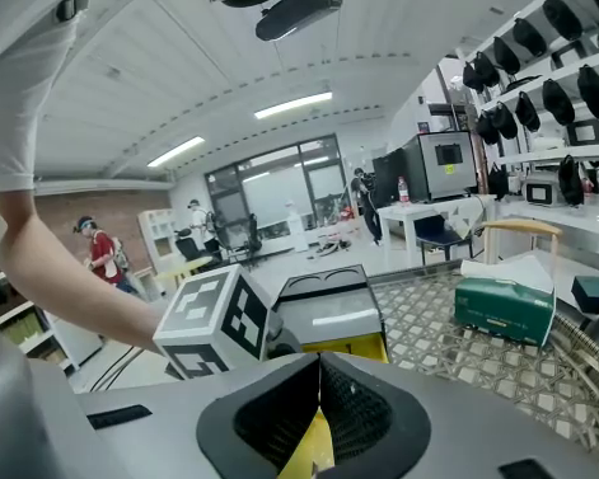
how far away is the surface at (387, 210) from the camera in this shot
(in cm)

146

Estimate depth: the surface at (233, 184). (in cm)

449

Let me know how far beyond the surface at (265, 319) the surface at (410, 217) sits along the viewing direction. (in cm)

94

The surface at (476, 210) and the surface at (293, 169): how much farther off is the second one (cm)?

330

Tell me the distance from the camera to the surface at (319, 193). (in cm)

433

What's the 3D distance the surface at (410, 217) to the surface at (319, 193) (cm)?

336

